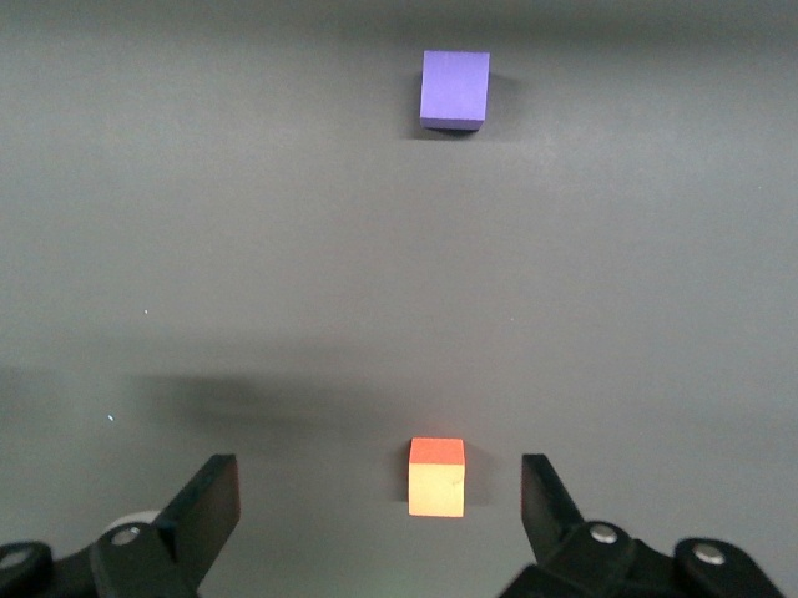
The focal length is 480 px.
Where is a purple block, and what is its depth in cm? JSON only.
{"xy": [455, 75], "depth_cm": 44.5}
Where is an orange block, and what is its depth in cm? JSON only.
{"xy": [437, 495], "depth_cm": 52.7}
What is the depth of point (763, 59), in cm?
47.7
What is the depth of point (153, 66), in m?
0.520
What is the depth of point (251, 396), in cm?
58.4
